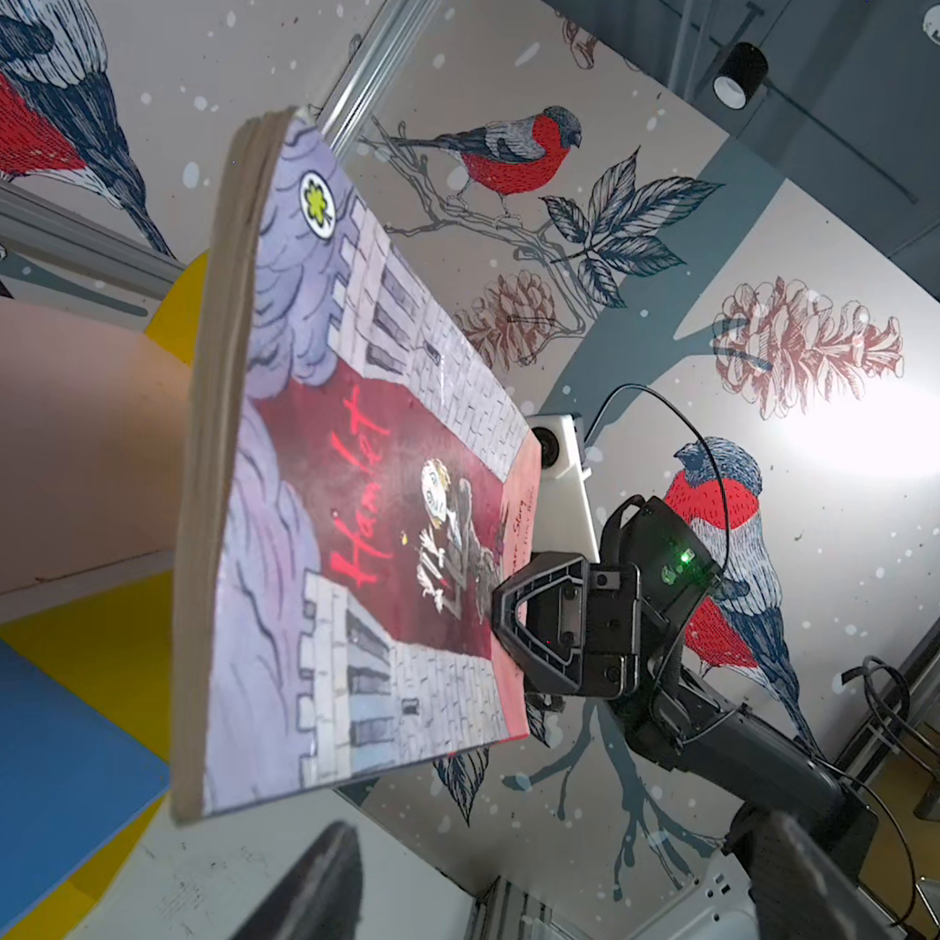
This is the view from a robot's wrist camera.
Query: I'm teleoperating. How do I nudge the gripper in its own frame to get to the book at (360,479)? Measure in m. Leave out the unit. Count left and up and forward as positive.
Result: 0.047, 0.025, 0.076
